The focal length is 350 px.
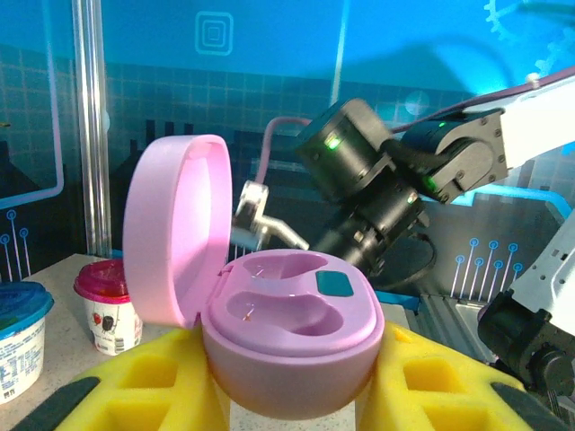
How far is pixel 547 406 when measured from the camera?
0.367 metres

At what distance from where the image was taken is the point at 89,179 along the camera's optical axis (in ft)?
2.462

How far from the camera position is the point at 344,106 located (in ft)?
0.895

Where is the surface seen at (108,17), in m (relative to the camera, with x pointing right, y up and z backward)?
(-0.356, 0.393, -0.688)

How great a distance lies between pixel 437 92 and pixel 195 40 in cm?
47.2

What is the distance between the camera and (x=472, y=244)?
69.4 centimetres

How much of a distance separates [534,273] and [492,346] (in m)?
0.094

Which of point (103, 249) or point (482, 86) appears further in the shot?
point (103, 249)

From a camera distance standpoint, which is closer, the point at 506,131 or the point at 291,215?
the point at 506,131

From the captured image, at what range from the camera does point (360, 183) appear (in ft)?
0.924

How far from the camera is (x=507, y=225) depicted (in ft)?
2.219

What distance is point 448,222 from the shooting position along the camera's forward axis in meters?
0.690

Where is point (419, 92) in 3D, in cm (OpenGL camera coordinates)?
(24.3, 22.5, -64.1)

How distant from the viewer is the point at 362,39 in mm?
634

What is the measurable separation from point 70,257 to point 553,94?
2.777ft

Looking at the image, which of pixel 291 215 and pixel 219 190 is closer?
pixel 219 190

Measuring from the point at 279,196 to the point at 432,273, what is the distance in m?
0.354

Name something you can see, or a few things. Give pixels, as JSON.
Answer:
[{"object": "lilac charging case", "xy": [292, 328]}]
